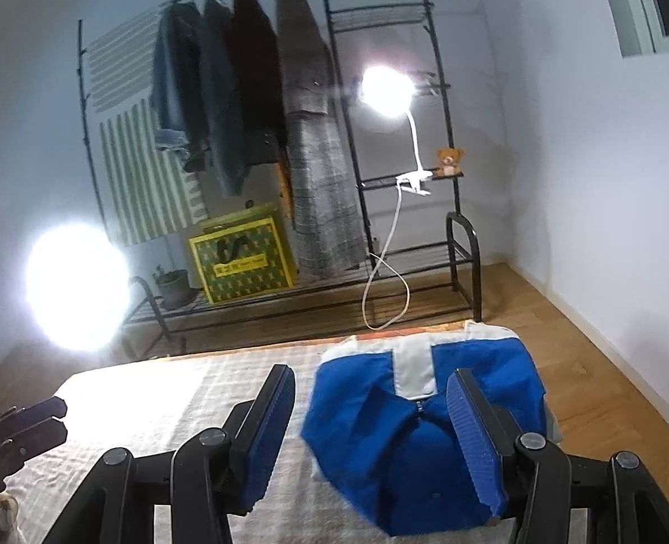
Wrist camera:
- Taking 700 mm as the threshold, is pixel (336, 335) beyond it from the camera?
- Yes
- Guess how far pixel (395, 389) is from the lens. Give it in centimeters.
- 42.1 cm
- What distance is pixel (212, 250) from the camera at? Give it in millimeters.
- 1168 mm
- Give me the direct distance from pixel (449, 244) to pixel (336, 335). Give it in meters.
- 0.602 m
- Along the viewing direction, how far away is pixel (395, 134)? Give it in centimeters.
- 135.1 cm
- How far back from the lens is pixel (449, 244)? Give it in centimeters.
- 141.2 cm
